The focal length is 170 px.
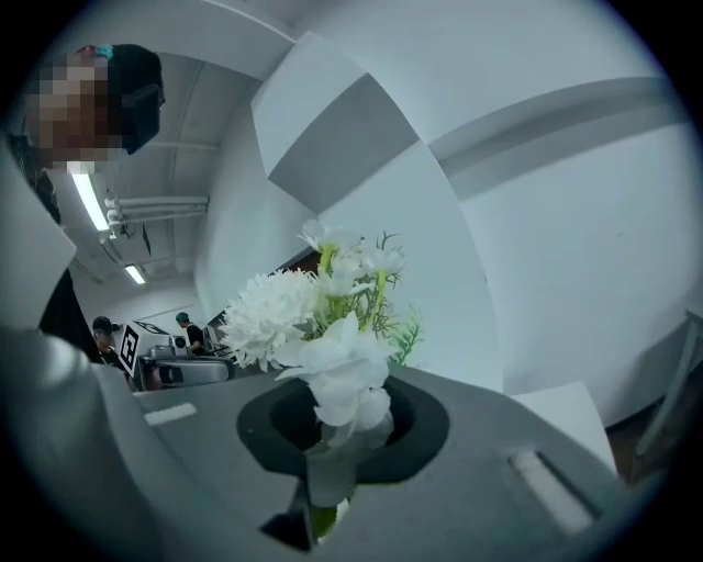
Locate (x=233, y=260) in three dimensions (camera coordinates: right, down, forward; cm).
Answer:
(-92.8, -14.3, 115.8)

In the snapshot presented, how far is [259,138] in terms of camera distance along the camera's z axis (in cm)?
43.4

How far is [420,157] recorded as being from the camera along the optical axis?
1.096 feet

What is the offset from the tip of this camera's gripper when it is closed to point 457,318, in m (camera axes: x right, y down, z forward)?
(0.264, 0.044, 0.248)

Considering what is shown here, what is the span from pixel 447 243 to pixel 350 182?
0.299 metres

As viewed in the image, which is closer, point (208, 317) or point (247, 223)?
point (247, 223)

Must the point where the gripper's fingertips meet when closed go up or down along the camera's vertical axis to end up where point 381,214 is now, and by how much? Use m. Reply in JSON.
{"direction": "up", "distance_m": 0.221}

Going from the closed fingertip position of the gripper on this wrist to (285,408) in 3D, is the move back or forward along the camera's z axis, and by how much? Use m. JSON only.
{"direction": "back", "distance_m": 0.047}

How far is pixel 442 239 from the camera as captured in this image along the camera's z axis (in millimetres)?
351

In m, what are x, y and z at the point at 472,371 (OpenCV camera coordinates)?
(0.319, 0.243, 0.344)

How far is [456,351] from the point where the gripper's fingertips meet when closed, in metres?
0.401

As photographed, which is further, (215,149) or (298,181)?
(215,149)

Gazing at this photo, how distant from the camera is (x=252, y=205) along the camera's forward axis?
2.890ft

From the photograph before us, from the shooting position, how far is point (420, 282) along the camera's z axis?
0.393m

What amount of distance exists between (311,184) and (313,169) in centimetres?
4.9

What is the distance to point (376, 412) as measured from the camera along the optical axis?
0.069 metres

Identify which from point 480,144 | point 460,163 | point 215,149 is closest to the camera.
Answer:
point 480,144

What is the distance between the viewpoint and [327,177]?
1.352ft

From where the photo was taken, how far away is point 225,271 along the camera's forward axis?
4.307 ft

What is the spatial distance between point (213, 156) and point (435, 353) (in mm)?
2353

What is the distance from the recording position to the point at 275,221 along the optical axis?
0.770 m

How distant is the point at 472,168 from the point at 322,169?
0.436 m

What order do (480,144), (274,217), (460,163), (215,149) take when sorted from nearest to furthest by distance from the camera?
(480,144) < (460,163) < (274,217) < (215,149)

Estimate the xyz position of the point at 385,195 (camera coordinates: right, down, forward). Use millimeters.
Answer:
(89, -215, 401)

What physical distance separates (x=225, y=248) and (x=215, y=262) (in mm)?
416

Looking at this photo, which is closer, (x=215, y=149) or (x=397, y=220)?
(x=397, y=220)

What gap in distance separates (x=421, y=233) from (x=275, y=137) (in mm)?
504
